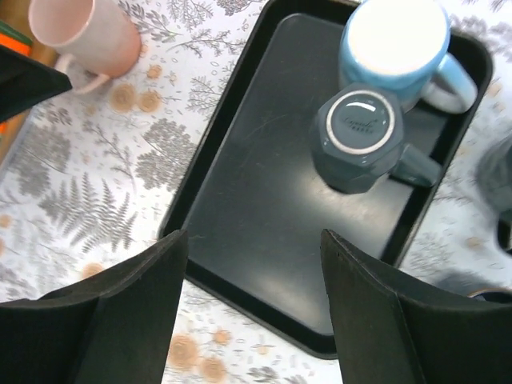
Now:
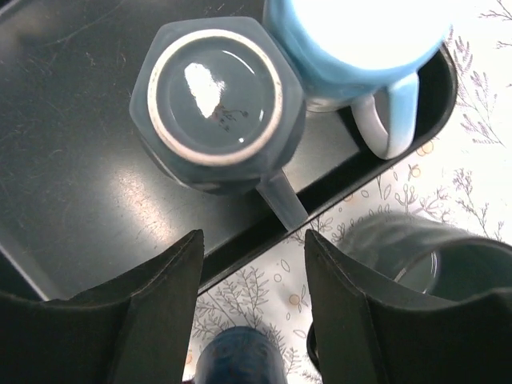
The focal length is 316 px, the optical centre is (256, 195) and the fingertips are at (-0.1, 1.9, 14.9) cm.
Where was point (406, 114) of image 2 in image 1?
[458, 77]
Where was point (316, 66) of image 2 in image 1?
[392, 85]
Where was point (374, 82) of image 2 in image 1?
[426, 73]
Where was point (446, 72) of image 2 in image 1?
[469, 42]
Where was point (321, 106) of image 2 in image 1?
[405, 107]
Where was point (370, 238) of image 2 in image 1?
[499, 165]
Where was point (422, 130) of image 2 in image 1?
[479, 81]
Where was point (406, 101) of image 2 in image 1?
[453, 70]
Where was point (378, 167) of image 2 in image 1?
[465, 121]
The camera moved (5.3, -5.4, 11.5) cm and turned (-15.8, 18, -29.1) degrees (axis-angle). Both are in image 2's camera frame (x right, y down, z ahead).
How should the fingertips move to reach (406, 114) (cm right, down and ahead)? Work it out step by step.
Match in image 1: (458, 77)
Lens distortion: small
Without the rotation = (458, 77) rotated by (15.8, -18, 29.1) degrees = (402, 86)
Shift in y = 86 - 114 = -28 px
Pixels from centre = 86 - 195 = -109 px
Depth = (focal length * move down - pixels from centre * move ahead) / shift = (316 * (-5.4) - (-109) * 11.5) / (-28) = (-1706.4 - (-1253.5)) / (-28) = -452.9 / (-28) = 16.2 cm
Right of the camera = (x - centre x) * depth / focal length = (406 - 256) * 16.2 / 316 = 7.7 cm
Down from the camera = (y - centre y) * depth / focal length = (114 - 195) * 16.2 / 316 = -4.2 cm
From the fingertips = (right, down, depth) - fingertips = (7.7, -4.2, 16.2) - (-0.1, 1.9, 14.9) = (7.8, -6.1, 1.3) cm
Between the fingers? no
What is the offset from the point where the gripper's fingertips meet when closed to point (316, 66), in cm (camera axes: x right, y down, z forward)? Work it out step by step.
Match in image 1: (392, 85)
Lens distortion: small, but there's too little parallax to triangulate reliably
Estimated depth: about 14.1 cm
Right of the camera = (x - centre x) * depth / focal length = (316 - 256) * 14.1 / 316 = 2.7 cm
Down from the camera = (y - centre y) * depth / focal length = (66 - 195) * 14.1 / 316 = -5.8 cm
From the fingertips = (right, down, depth) - fingertips = (2.7, -5.8, 14.1) - (-0.1, 1.9, 14.9) = (2.8, -7.7, -0.8) cm
Between the fingers? no
